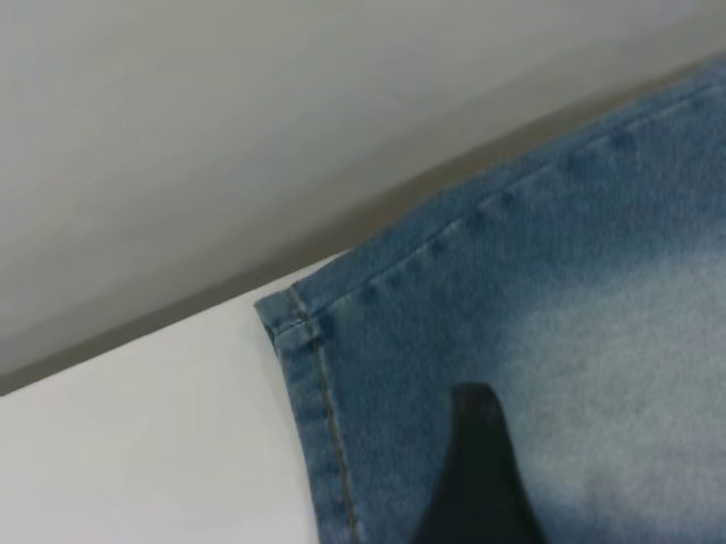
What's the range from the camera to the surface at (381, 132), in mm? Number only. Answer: 371
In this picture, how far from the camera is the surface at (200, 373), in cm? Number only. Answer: 30.9
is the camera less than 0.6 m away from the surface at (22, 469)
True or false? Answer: True.
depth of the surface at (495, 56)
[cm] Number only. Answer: 35.5
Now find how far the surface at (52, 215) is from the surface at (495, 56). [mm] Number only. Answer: 231
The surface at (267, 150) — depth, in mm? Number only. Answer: 350
